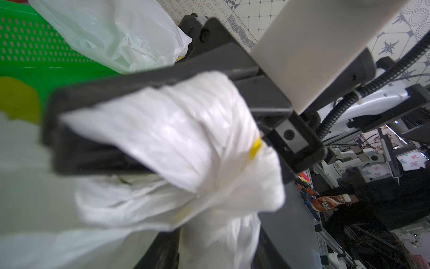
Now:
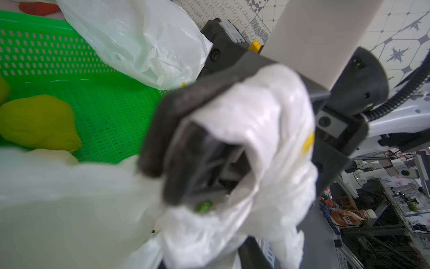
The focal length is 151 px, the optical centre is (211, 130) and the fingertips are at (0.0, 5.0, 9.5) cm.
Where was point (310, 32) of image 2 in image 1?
out of view
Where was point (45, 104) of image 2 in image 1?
[6, 85]
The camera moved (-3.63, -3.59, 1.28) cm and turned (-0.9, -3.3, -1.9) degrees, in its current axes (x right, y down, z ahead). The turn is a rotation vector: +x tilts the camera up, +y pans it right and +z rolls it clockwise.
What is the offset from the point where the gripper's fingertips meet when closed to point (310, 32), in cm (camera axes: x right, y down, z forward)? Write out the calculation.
In image 1: out of view, so can't triangulate
Depth by eye: about 8.2 cm
Right of the camera: about 5.4 cm
Down from the camera: about -5.0 cm
From the fingertips = (right, down, depth) - fingertips = (5.4, -5.0, 8.2) - (0.0, 5.0, 9.5) = (5.4, -10.0, -1.3) cm
Would the fingertips close on that exact spot? no
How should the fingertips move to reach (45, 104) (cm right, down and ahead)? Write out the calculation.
In image 1: (6, 85)
Lens distortion: small
With the camera's turn undone = (6, 85) rotated by (0.9, 3.3, 1.9) degrees = (30, 80)
Parallax in y = 80 - 104 = -24 px
Pixels from centre = 80 - 130 = -50 px
Depth = (focal length * move down - pixels from centre * move ahead) / parallax = (151 * (-3.59) - (-50) * 1.28) / (-24) = (-542.09 - (-64)) / (-24) = -478.09 / (-24) = 19.9 cm
Right of the camera: about -22.0 cm
Down from the camera: about -3.2 cm
From the fingertips = (right, down, depth) - fingertips = (-22.0, -3.2, 19.9) - (0.0, 5.0, 9.5) = (-22.0, -8.2, 10.4) cm
Would the fingertips close on that exact spot? no
